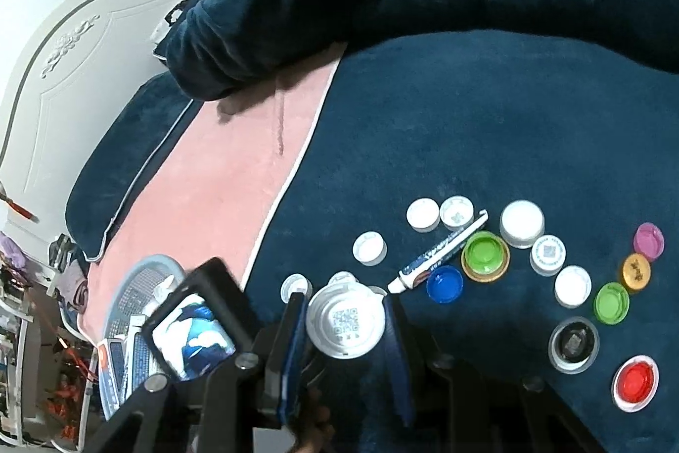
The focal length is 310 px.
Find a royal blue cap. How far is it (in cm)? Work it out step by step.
Pixel: (445, 284)
Endpoints: (445, 265), (445, 304)
Size in the image = 304 - 265 = 39 px
True size ≈ 3.1 cm
Distance = focal length × true size / size in the image = 310 × 3.1 / 39 = 24.6 cm
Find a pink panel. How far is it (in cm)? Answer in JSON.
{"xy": [225, 173], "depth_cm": 48.8}
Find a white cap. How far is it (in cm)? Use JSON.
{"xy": [346, 321], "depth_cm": 11.2}
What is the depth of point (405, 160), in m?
0.319
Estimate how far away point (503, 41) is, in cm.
32.0
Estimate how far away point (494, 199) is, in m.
0.249
